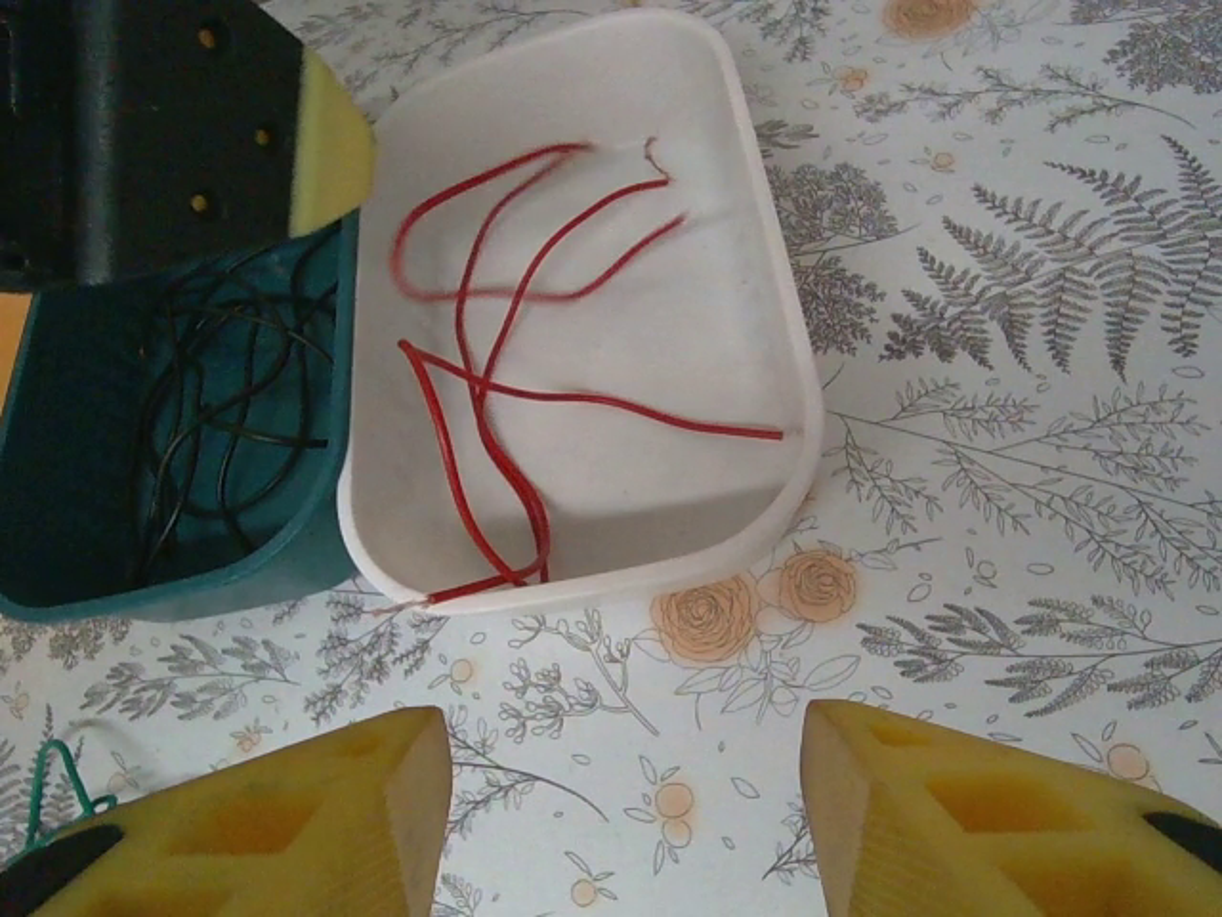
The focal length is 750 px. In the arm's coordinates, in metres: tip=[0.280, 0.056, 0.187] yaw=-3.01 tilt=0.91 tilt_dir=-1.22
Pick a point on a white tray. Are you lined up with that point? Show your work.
White tray: at (659, 507)
Spot straight below the gripper: (764, 782)
Error right in the image ≈ -0.030 m
Error up in the image ≈ 0.098 m
Image right, in the arm's axes = (cos(yaw), sin(yaw)) = (cos(-3.01), sin(-3.01)) = (-0.991, -0.131)
Image up, in the arm's axes = (-sin(yaw), cos(yaw)) = (0.131, -0.991)
Move = error right × image right + error up × image up = -0.030 × (-0.991, -0.131) + 0.098 × (0.131, -0.991) = (0.043, -0.093) m
Goal = tip + move = (0.280, 0.056) + (0.043, -0.093) = (0.323, -0.037) m
Length of the move = √(0.043² + (-0.093)²) = 0.102 m
Lined up (within 0.02 m)? 0.102 ≥ 0.02, so no
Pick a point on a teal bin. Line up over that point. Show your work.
Teal bin: at (83, 377)
Spot straight below the gripper: (764, 782)
Error right in the image ≈ -0.290 m
Error up in the image ≈ 0.176 m
Image right, in the arm's axes = (cos(yaw), sin(yaw)) = (cos(-3.01), sin(-3.01)) = (-0.991, -0.131)
Image up, in the arm's axes = (-sin(yaw), cos(yaw)) = (0.131, -0.991)
Move = error right × image right + error up × image up = -0.290 × (-0.991, -0.131) + 0.176 × (0.131, -0.991) = (0.310, -0.136) m
Goal = tip + move = (0.280, 0.056) + (0.310, -0.136) = (0.590, -0.080) m
Length of the move = √(0.310² + (-0.136)²) = 0.339 m
Lined up to begin with (within 0.02 m)? 0.339 ≥ 0.02, so no
